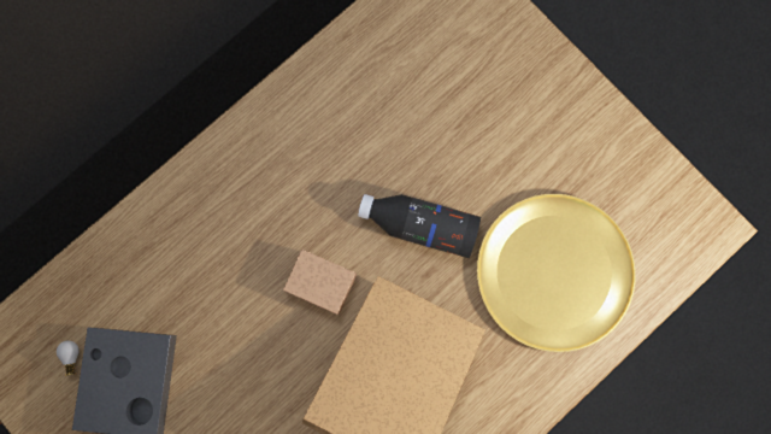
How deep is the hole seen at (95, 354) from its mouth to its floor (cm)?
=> 1.2 cm
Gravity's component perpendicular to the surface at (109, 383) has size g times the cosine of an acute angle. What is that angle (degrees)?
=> 0°
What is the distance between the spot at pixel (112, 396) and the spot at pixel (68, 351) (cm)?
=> 8.2 cm
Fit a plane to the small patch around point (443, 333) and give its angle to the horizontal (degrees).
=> 20°
